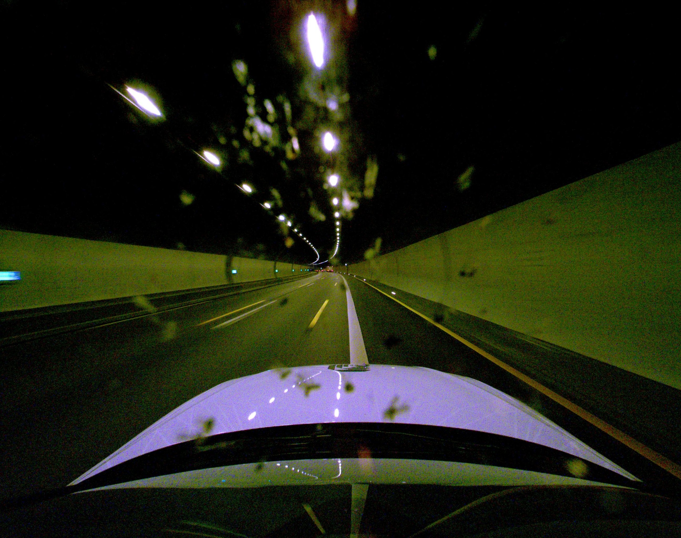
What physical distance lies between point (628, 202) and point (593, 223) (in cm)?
61

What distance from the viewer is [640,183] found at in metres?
3.53

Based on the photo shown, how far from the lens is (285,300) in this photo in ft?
41.9

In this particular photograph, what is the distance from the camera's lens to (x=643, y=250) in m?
3.63

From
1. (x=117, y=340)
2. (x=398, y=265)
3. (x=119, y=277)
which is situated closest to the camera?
(x=117, y=340)

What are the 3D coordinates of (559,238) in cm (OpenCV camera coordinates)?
(423, -56, 503)

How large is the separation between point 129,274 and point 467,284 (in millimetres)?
17827

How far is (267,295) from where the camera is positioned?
15.9m

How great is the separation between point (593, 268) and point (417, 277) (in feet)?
35.3

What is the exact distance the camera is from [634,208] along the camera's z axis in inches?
145

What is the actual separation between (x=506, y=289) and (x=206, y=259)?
76.8ft

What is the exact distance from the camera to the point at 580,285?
4.62 meters

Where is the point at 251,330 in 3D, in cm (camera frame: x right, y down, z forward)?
(-239, 159, 647)

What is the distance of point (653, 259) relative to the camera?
353cm

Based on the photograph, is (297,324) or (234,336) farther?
(297,324)

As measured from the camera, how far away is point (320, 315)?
28.5 ft

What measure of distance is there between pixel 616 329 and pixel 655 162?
2.37 meters

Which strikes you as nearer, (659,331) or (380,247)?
(659,331)

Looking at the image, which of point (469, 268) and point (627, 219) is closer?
point (627, 219)

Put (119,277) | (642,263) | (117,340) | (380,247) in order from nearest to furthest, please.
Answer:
(642,263), (117,340), (119,277), (380,247)

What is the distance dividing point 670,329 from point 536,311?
2.28 metres

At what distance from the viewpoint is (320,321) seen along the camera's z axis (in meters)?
7.66

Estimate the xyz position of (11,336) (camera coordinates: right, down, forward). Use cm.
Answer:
(-709, 145, 542)
